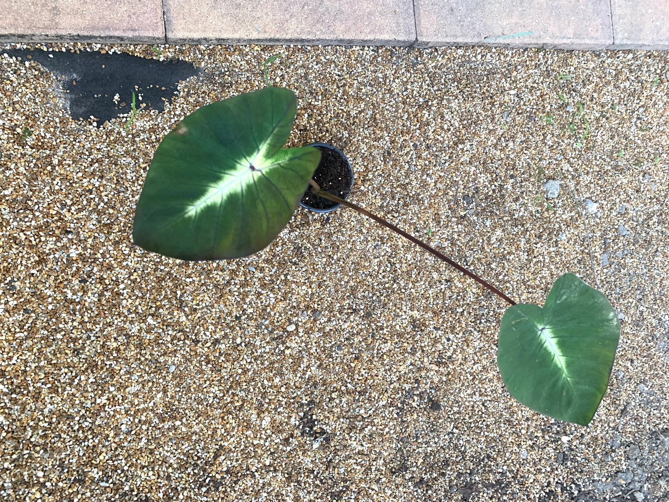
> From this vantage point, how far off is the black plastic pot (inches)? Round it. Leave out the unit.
41
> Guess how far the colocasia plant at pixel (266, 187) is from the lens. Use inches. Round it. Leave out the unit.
29
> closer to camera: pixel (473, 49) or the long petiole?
long petiole
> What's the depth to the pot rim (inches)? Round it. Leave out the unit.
41
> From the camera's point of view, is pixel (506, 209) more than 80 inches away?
No
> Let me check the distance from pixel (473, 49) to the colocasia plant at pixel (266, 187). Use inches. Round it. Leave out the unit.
24
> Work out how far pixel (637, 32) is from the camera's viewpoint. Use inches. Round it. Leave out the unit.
46
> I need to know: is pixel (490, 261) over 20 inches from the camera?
Yes
